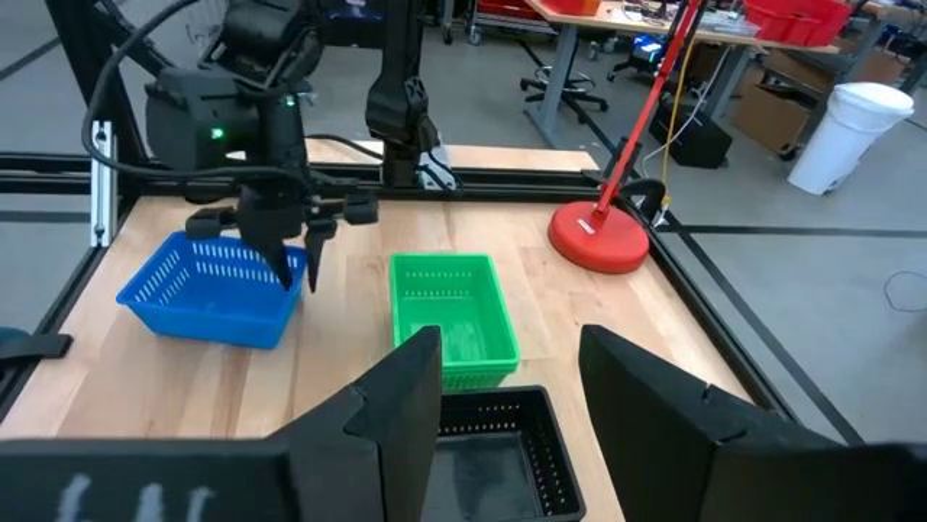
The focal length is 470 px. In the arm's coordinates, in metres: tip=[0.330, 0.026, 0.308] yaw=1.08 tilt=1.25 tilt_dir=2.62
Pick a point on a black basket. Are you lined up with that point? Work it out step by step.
Black basket: pixel (503, 479)
Where the gripper would land if lowered vertically: below the image
Gap right in the image ≈ 0.049 m
Gap up in the image ≈ 0.119 m
Image right, in the arm's axes = (cos(yaw), sin(yaw)) = (cos(1.08), sin(1.08)) = (0.471, 0.882)
Image up, in the arm's axes = (-sin(yaw), cos(yaw)) = (-0.882, 0.471)
Move = gap right · image right + gap up · image up = 0.049 · (0.471, 0.882) + 0.119 · (-0.882, 0.471) = (-0.082, 0.099) m
New position = tip + move = (0.330, 0.026) + (-0.082, 0.099) = (0.248, 0.125) m
Length of the move = √((-0.082)² + 0.099²) = 0.129 m
Lined up (within 0.02 m)? 0.129 ≥ 0.02, so no
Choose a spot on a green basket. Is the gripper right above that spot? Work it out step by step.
Green basket: pixel (445, 290)
Where the gripper would land if lowered vertically: below the image
Gap right in the image ≈ -0.010 m
Gap up in the image ≈ 0.324 m
Image right, in the arm's axes = (cos(yaw), sin(yaw)) = (cos(1.08), sin(1.08)) = (0.471, 0.882)
Image up, in the arm's axes = (-sin(yaw), cos(yaw)) = (-0.882, 0.471)
Move = gap right · image right + gap up · image up = -0.010 · (0.471, 0.882) + 0.324 · (-0.882, 0.471) = (-0.290, 0.144) m
New position = tip + move = (0.330, 0.026) + (-0.290, 0.144) = (0.040, 0.170) m
Length of the move = √((-0.290)² + 0.144²) = 0.324 m
Lined up (within 0.02 m)? 0.324 ≥ 0.02, so no
